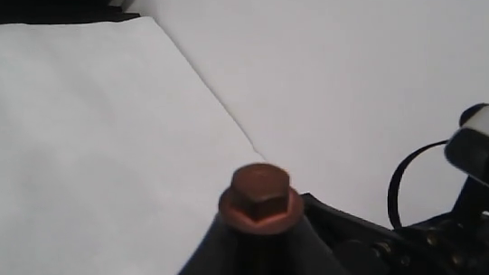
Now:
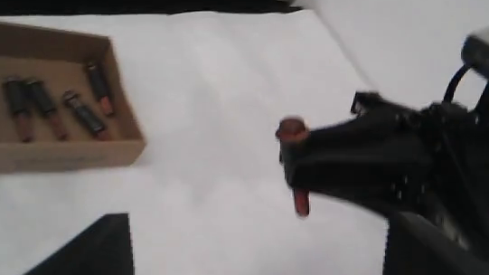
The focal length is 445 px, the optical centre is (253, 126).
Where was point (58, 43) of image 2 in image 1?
out of view
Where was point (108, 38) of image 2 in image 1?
out of view
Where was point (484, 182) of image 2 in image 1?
moved
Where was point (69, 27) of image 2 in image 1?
out of view
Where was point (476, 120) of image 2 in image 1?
moved
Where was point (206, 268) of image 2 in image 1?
out of view
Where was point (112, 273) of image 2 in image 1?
on the gripper
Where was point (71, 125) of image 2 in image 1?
out of view
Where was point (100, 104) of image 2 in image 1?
out of view
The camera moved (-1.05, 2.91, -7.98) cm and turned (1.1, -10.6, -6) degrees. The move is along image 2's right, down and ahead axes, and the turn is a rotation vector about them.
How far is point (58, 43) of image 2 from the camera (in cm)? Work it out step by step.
In image 1: out of view, so can't triangulate
Estimated depth ≈ 51.5 cm
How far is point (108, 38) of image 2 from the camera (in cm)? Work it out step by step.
In image 1: out of view, so can't triangulate
Estimated depth ≈ 54.8 cm
